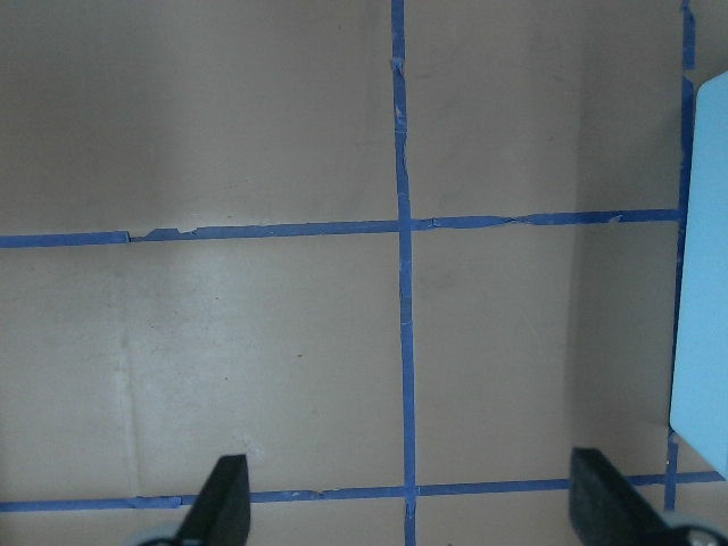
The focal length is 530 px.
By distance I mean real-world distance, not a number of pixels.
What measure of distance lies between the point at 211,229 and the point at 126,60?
0.15m

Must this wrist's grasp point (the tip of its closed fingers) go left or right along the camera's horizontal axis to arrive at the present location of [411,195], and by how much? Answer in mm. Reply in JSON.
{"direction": "right", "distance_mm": 26}

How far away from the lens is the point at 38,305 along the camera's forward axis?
45.1 centimetres

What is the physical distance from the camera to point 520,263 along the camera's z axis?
45.1 centimetres

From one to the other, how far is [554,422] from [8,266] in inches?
19.35

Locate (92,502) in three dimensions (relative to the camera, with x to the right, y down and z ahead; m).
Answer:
(-0.248, 0.208, 0.477)

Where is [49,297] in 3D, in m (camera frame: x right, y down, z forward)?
(-0.270, 0.021, 0.450)

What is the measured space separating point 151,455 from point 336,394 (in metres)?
0.17

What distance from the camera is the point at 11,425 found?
18.34 inches

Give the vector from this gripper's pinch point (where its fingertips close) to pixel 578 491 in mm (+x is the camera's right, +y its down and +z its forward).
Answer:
(44, 0, -21)

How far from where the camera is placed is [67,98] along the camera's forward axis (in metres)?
0.43

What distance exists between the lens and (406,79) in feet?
1.41

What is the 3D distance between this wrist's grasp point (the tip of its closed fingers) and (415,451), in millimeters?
331

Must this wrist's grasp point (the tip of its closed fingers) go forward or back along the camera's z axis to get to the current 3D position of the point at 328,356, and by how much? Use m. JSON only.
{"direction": "forward", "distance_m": 0.300}

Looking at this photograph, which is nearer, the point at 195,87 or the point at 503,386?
the point at 195,87

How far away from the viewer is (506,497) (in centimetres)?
48.1

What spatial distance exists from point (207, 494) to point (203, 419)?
36.9 cm

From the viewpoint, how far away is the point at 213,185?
1.440ft

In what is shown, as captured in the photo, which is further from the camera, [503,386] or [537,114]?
[503,386]

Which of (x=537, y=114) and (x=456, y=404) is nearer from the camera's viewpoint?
(x=537, y=114)

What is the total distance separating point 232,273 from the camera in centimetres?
45.0

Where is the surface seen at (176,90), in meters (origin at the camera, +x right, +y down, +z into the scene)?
(-0.153, -0.148, 0.428)

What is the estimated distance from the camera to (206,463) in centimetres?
47.3

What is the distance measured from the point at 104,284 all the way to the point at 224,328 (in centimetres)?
10.8

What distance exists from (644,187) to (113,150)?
0.44 meters
